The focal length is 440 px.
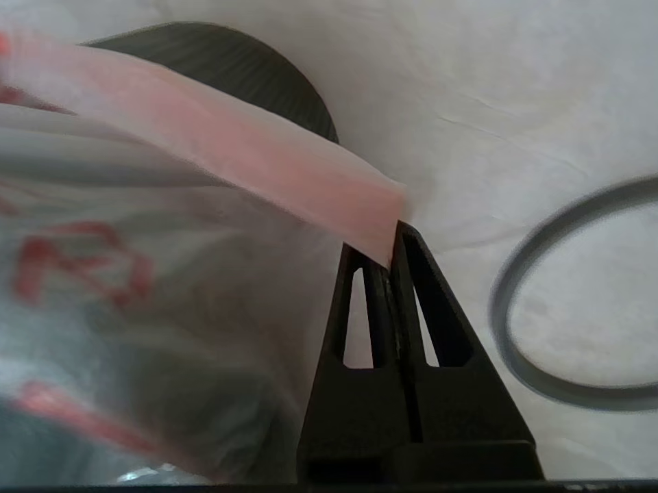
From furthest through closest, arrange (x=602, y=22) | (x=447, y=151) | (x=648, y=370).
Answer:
(x=648, y=370) → (x=447, y=151) → (x=602, y=22)

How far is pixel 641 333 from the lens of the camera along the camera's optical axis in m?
0.389

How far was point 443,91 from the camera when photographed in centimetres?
29.3

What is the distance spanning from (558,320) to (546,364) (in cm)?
6.1

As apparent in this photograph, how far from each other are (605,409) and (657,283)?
0.162m

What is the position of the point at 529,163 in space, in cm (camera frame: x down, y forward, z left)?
(-6.1, 31.4, -14.7)

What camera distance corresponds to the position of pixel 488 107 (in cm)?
29.5

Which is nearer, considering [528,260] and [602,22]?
[602,22]

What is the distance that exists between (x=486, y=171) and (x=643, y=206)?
0.405 ft

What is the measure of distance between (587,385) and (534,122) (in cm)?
29.7

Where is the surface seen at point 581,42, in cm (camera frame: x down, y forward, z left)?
(-12.7, 26.3, -15.7)

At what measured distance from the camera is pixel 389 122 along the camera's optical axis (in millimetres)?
312

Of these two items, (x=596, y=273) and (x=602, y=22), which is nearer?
(x=602, y=22)

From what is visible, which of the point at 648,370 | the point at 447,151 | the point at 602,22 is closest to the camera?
the point at 602,22

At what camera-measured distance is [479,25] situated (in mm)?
267

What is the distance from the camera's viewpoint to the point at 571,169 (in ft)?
1.023

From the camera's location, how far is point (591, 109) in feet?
0.934

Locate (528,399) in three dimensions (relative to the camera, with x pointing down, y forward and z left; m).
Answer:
(0.165, 0.459, -0.215)

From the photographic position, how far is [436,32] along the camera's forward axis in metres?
0.273

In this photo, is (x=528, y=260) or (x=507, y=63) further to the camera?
(x=528, y=260)

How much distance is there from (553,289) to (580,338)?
0.228ft

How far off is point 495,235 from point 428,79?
14.0 cm

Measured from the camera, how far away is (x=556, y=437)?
488 mm
